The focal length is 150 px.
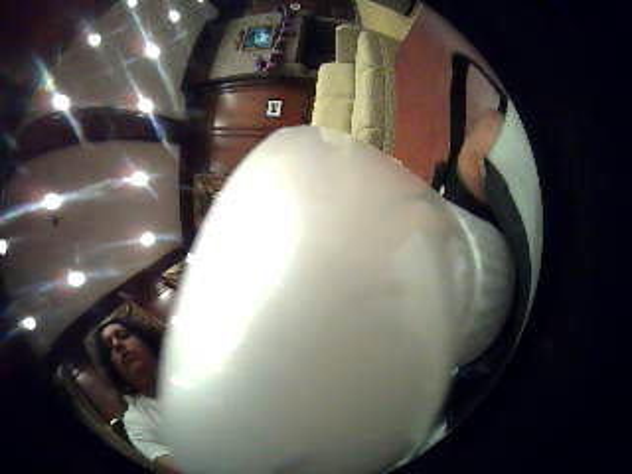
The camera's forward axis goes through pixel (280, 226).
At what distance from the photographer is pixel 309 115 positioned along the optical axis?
253.3 centimetres

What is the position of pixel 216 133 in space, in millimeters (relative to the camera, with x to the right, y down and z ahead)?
(-1499, -2204, 3071)

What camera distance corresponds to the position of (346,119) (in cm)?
118.0

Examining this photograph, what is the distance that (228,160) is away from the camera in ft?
10.632

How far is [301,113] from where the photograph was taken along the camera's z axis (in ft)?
8.375

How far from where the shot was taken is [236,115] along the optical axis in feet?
9.361

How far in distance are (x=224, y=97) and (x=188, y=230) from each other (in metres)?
3.652

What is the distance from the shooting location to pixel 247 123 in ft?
9.418

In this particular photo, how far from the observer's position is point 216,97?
2755mm

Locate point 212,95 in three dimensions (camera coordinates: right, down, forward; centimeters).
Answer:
(-163.9, -317.9, 274.5)

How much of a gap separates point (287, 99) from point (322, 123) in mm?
2000

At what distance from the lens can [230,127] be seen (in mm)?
2973

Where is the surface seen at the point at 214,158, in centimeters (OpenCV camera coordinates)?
(-156.8, -162.4, 328.4)

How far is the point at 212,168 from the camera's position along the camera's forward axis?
336.9 centimetres

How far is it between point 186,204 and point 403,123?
4.568 m
